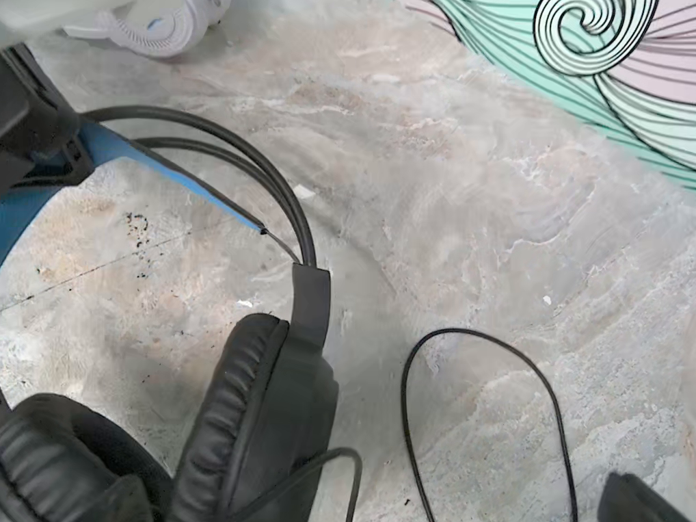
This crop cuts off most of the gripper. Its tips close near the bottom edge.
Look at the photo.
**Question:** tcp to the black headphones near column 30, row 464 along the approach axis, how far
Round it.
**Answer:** roughly 5 centimeters

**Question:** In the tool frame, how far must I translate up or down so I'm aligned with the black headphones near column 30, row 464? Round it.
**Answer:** down 6 centimeters

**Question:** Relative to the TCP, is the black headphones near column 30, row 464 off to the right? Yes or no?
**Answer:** no

